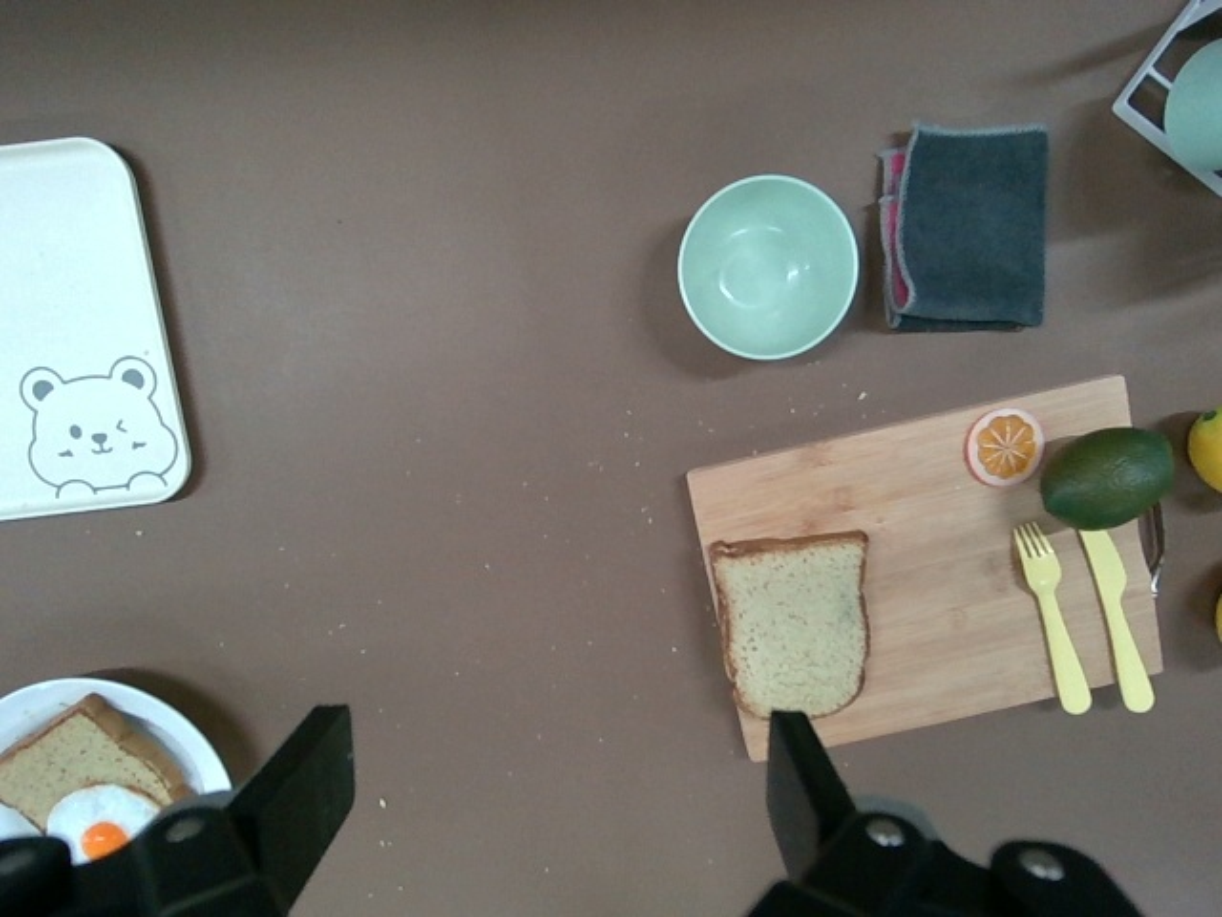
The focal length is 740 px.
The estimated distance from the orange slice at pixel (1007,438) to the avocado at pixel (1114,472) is 7.3 cm.
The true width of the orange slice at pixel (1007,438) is 5.6 cm.
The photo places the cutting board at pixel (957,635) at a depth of 56.7 cm.
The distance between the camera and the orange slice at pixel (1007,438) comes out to 54.0 cm.
